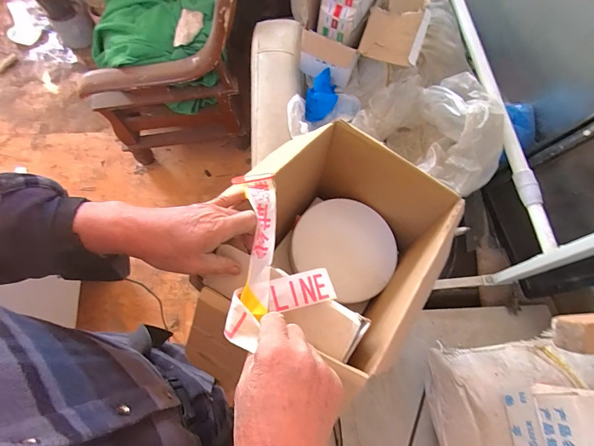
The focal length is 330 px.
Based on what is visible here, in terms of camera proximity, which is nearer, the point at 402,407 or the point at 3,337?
the point at 3,337

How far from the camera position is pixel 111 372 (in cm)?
29.6

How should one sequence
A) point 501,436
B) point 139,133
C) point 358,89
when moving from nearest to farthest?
point 501,436 < point 358,89 < point 139,133

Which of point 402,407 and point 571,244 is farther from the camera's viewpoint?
point 402,407

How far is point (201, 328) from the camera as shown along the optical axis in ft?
1.25

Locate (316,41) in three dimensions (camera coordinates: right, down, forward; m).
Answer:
(0.052, -0.477, 0.863)

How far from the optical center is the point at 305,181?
574 mm

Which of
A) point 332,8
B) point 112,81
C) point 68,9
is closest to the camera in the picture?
point 332,8

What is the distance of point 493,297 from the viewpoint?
810 mm

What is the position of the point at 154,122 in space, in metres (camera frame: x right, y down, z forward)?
(-0.632, -0.444, 1.448)

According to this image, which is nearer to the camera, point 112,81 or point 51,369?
point 51,369

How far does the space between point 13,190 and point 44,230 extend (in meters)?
0.05

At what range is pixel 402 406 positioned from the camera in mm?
693

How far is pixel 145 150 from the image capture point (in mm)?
1576

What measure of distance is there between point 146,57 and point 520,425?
1.49 metres

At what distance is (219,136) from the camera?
1.56 meters

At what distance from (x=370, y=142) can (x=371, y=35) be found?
1.674ft

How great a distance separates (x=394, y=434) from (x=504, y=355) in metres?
0.27

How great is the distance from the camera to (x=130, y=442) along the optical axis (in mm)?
261

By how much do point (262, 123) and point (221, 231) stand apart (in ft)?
1.83

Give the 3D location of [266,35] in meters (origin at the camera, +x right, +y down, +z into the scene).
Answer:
(-0.091, -0.562, 0.982)

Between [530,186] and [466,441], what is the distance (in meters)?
0.48

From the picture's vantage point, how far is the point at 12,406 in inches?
7.82
